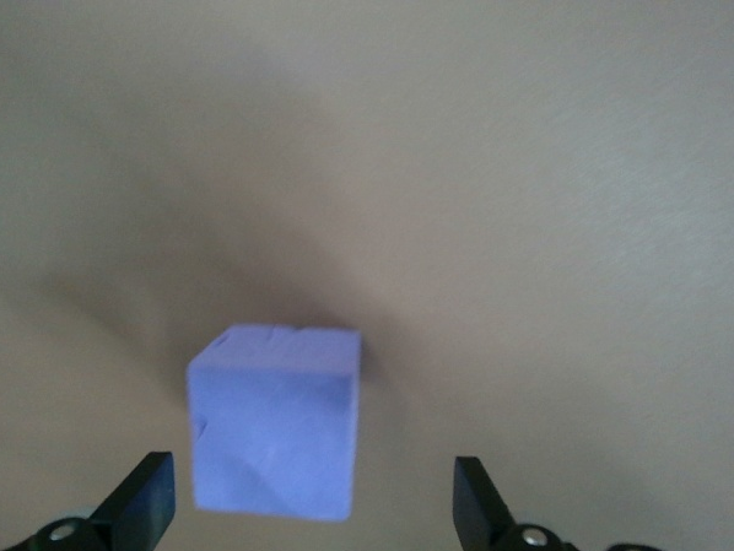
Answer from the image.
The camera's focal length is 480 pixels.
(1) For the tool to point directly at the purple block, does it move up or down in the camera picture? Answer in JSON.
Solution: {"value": "up"}
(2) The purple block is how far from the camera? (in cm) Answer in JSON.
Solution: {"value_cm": 16.5}
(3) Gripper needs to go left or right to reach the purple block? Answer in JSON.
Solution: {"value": "left"}
